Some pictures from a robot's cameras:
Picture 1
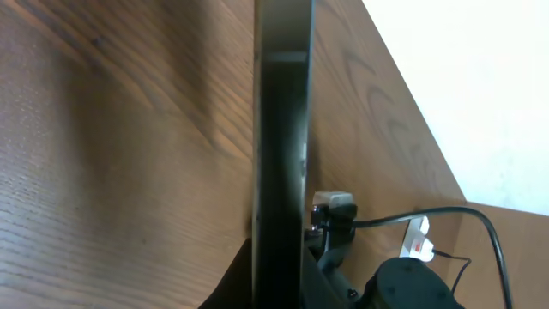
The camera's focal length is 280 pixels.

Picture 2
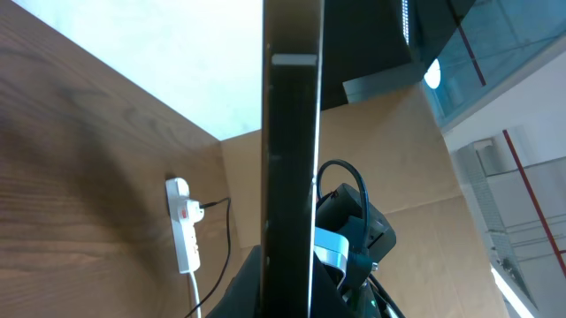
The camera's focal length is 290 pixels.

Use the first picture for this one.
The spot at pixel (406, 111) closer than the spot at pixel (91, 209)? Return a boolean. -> false
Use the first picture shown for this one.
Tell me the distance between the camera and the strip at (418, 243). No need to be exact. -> about 65 cm
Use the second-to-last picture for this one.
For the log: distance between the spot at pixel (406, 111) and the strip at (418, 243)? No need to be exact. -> about 31 cm
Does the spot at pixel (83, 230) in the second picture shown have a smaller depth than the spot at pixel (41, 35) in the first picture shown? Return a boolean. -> false
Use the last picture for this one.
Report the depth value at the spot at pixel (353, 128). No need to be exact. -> about 100 cm
